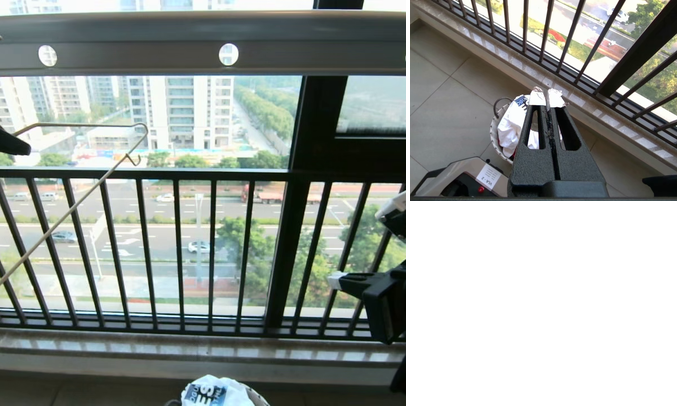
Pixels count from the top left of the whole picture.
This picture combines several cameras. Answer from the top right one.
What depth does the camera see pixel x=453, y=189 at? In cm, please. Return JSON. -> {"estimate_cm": 90.8}
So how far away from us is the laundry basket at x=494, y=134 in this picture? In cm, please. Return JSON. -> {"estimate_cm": 92.3}
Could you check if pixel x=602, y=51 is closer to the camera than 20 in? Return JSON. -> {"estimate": false}
